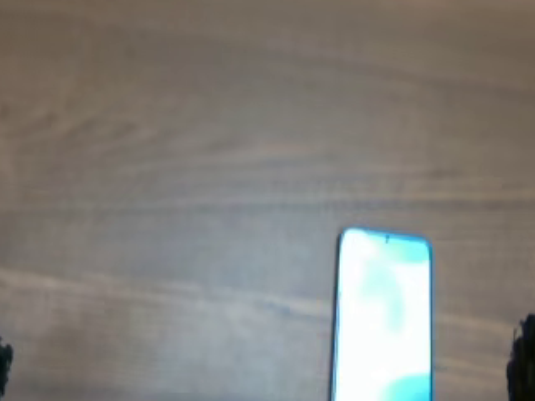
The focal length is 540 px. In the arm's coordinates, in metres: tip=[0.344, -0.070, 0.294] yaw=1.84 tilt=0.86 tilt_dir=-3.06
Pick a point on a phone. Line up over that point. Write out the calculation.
Phone: at (383, 343)
Spot straight below the gripper: (168, 368)
Offset right in the picture ≈ 0.155 m
Offset up in the picture ≈ 0.018 m
Picture right, in the arm's axes = (cos(yaw), sin(yaw)) = (cos(1.84), sin(1.84)) = (-0.266, 0.964)
Picture up, in the arm's axes = (-sin(yaw), cos(yaw)) = (-0.964, -0.266)
Move = offset right × picture right + offset up × picture up = 0.155 × (-0.266, 0.964) + 0.018 × (-0.964, -0.266) = (-0.059, 0.145) m
New position = tip + move = (0.344, -0.070) + (-0.059, 0.145) = (0.285, 0.075) m
Length of the move = √((-0.059)² + 0.145²) = 0.157 m
Lined up already (within 0.02 m)? 0.157 ≥ 0.02, so no
